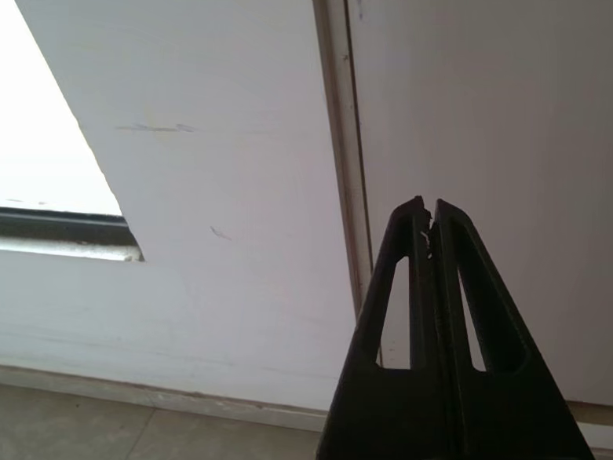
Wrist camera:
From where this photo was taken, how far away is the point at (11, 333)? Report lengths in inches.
It's roughly 53.2 in from the lens.
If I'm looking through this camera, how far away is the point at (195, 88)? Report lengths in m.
That's 0.723 m.
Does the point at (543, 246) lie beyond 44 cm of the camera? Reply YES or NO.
YES
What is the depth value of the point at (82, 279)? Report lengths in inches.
Around 43.6 in.
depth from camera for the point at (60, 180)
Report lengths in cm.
It's about 104.7 cm away.
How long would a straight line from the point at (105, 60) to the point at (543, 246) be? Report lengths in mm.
About 681 mm.
